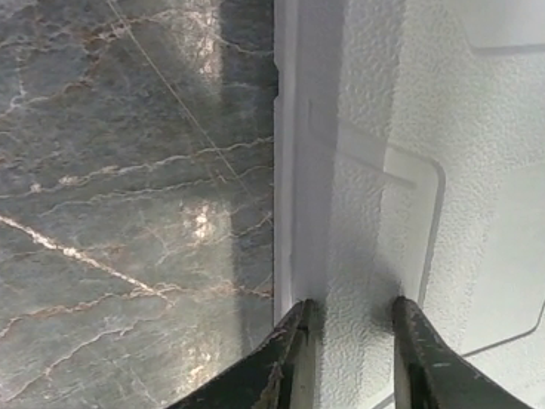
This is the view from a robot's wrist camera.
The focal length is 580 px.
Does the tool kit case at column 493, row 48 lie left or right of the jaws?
To line up with the tool kit case, the gripper must shift right.
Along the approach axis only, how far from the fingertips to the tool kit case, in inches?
Depth-wise, along the approach, the tool kit case lies in front of the fingers by 0.9 in.
